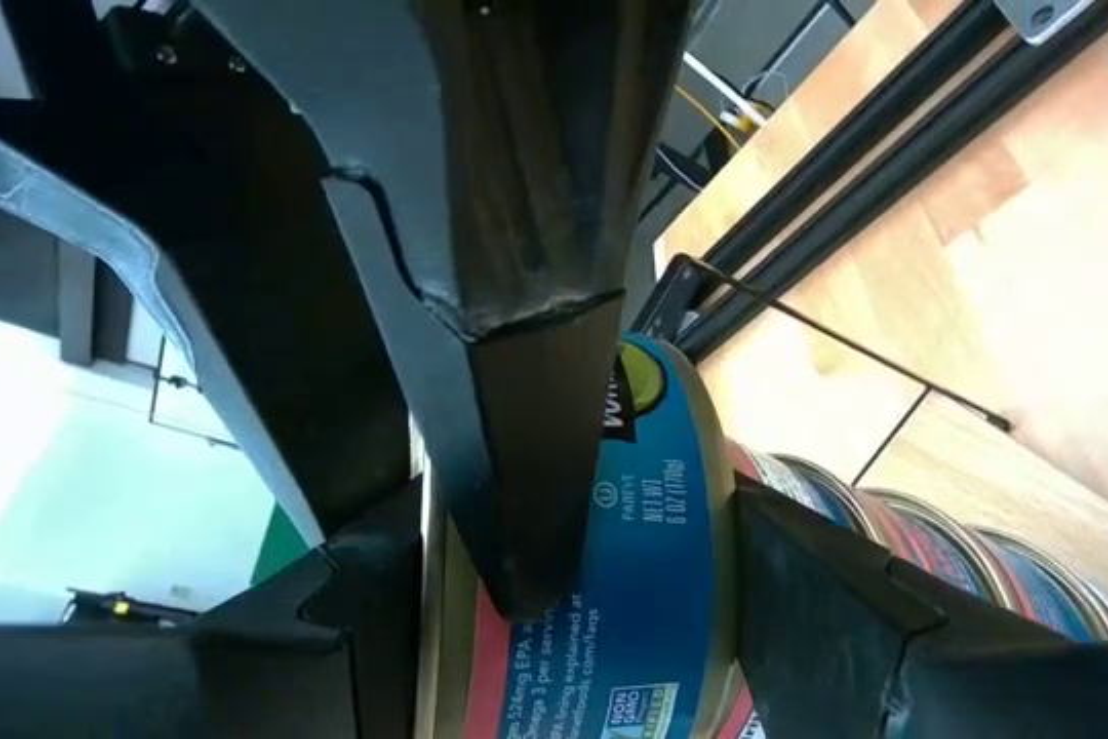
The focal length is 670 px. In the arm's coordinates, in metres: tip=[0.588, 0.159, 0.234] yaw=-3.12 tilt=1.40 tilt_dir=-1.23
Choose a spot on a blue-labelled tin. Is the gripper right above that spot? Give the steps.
Blue-labelled tin: at (657, 536)
Where the gripper would land: (590, 492)
Gap right in the picture ≈ 0.014 m
Gap up in the picture ≈ -0.018 m
Picture right, in the arm's axes = (cos(yaw), sin(yaw)) = (cos(-3.12), sin(-3.12)) = (-1.000, -0.022)
Picture up, in the arm's axes = (-sin(yaw), cos(yaw)) = (0.022, -1.000)
Move = gap right × picture right + gap up × picture up = 0.014 × (-1.000, -0.022) + (-0.018) × (0.022, -1.000) = (-0.014, 0.018) m
New position = tip + move = (0.588, 0.159) + (-0.014, 0.018) = (0.574, 0.177) m
Length of the move = √((-0.014)² + 0.018²) = 0.023 m
Lined up (within 0.02 m)? 0.023 ≥ 0.02, so no
